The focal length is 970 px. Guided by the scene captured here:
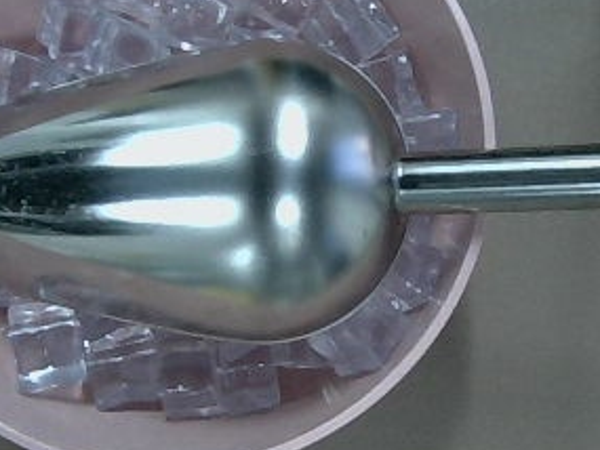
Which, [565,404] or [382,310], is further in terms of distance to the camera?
[565,404]

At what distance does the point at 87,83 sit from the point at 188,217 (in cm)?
7.3

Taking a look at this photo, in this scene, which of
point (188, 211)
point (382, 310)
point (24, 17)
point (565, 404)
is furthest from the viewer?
point (565, 404)

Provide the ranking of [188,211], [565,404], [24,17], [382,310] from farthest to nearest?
[565,404] > [24,17] > [382,310] > [188,211]

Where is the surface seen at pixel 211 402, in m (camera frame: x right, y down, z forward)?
(-0.030, 0.061, 0.333)

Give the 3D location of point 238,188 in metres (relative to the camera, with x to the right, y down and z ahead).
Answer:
(-0.017, -0.010, 0.283)

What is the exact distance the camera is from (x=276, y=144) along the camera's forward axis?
281mm

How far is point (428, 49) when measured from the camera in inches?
13.05

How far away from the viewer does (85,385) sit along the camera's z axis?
32.5 centimetres

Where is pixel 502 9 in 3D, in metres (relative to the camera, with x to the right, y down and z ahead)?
(0.082, -0.088, 0.398)

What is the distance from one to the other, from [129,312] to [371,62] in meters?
0.12

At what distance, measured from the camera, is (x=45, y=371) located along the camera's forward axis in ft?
1.06

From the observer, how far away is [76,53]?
13.72 inches

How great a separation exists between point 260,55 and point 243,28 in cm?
4.7

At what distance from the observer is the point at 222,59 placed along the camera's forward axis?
306mm

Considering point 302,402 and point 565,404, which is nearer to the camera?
point 302,402

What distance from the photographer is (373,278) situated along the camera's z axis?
295mm

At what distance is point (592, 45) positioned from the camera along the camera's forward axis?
1.285 ft

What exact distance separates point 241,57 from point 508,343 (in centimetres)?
15.7

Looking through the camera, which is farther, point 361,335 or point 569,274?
point 569,274

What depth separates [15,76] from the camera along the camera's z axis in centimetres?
34.0

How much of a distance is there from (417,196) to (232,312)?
0.221ft

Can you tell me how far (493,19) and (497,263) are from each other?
3.93 inches
